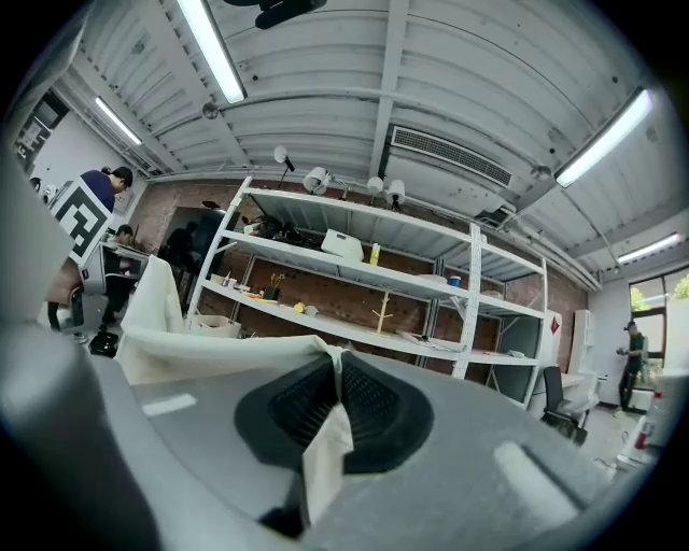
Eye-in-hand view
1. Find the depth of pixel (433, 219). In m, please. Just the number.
1.75
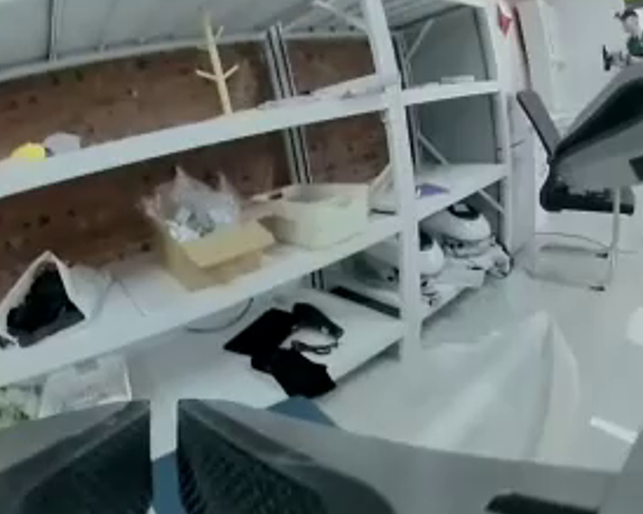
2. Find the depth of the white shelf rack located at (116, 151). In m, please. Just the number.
0.63
